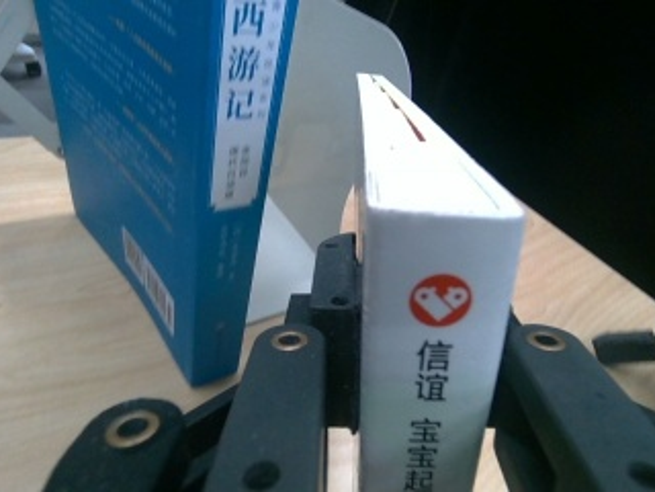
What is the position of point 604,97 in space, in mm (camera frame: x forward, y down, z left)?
(972, -336, -627)

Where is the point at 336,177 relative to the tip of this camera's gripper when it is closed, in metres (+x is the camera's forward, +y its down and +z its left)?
(0.193, -0.055, 0.008)

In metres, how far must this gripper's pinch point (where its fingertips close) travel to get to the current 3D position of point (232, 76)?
0.079

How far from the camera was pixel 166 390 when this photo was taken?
0.239 meters

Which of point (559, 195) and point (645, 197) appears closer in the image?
point (645, 197)

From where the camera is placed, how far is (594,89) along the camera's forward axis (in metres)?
0.992

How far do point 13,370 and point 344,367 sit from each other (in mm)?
223

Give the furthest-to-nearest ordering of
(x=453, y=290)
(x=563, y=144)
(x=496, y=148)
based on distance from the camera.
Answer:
(x=496, y=148) > (x=563, y=144) > (x=453, y=290)

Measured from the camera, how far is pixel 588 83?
3.301ft

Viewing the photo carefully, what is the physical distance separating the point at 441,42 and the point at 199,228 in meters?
1.504

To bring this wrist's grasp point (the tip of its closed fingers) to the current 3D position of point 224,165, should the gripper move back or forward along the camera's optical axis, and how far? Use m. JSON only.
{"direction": "forward", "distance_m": 0.047}

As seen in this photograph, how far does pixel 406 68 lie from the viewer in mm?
236

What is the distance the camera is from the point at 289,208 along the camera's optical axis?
1.200 feet

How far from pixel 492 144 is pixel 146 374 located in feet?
4.138

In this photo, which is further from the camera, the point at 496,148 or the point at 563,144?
the point at 496,148

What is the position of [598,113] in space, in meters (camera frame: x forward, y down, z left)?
(0.986, -0.303, -0.621)

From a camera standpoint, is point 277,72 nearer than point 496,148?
Yes

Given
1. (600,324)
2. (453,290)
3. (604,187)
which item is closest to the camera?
(453,290)

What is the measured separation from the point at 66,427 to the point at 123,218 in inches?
4.21

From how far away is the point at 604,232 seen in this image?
98.0 centimetres

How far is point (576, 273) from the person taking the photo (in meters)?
0.419

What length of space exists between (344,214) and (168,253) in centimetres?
14.5

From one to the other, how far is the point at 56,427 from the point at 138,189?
11.9 cm

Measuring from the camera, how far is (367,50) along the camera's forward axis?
0.258 metres

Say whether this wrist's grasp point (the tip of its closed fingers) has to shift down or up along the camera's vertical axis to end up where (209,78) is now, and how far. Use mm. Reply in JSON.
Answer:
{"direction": "up", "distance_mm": 58}

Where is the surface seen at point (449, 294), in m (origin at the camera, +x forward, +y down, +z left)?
(0.060, 0.007, -0.017)

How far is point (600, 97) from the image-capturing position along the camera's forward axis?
38.54 inches
